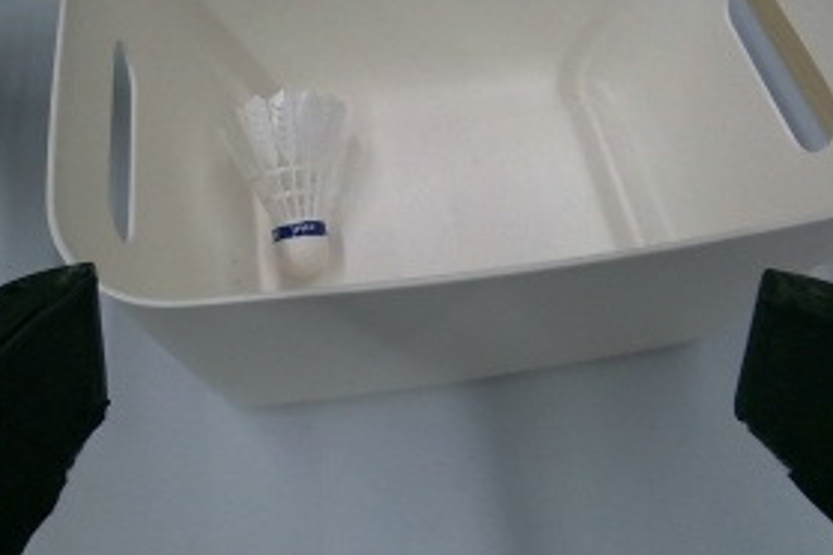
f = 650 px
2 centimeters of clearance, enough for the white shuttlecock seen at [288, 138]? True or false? false
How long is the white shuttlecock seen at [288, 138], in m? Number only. 0.065
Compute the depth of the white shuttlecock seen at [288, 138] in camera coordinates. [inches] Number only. 11.4
